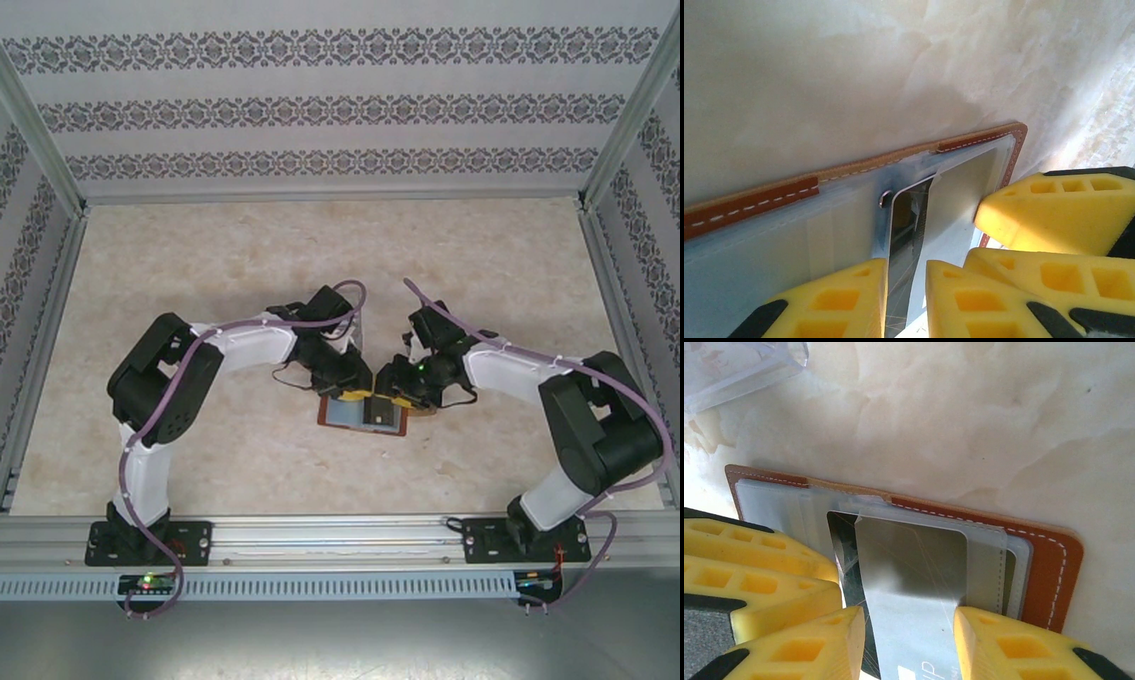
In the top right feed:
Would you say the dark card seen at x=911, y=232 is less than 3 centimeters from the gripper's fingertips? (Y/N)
Y
